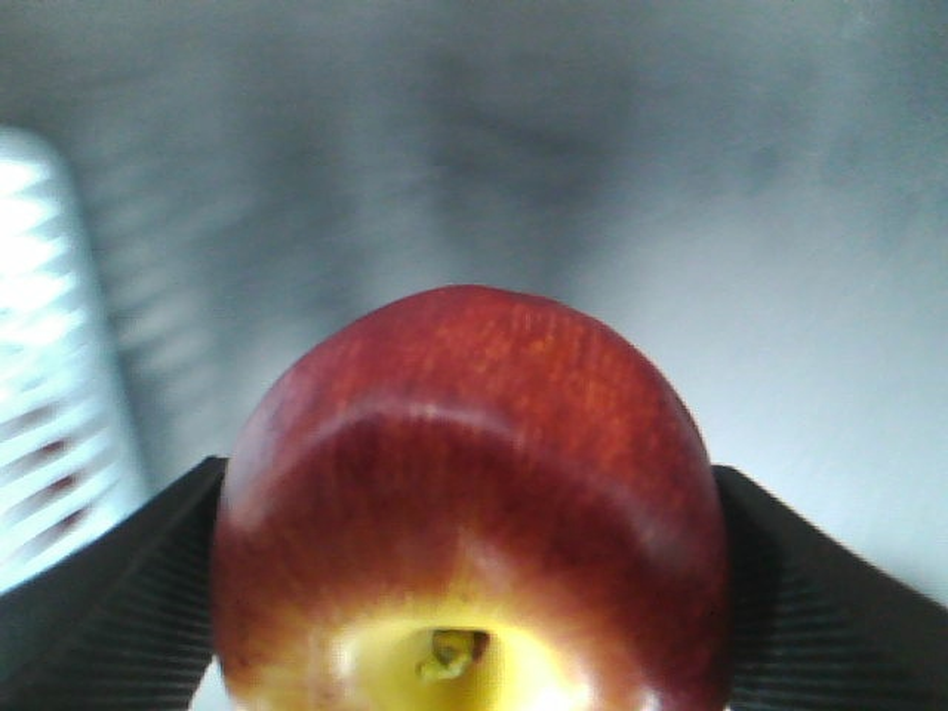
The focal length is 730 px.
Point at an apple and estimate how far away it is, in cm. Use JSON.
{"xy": [471, 522], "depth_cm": 7.9}
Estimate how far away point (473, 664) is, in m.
0.09
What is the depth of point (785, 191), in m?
0.27
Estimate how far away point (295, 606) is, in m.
0.07
